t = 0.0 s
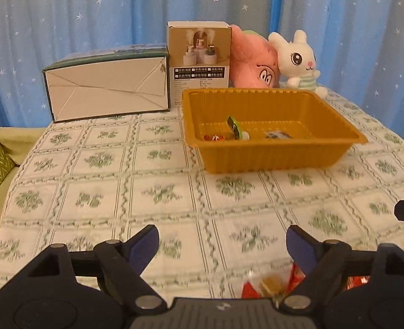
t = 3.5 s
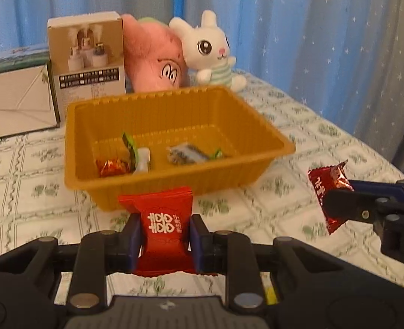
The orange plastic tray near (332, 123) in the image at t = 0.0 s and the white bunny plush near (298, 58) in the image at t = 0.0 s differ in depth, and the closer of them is the orange plastic tray.
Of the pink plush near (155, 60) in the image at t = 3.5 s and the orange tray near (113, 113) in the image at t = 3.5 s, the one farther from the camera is the pink plush.
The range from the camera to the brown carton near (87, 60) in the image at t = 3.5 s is 437 millimetres.
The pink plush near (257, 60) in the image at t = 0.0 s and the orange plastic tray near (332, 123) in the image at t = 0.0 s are 242 millimetres apart.
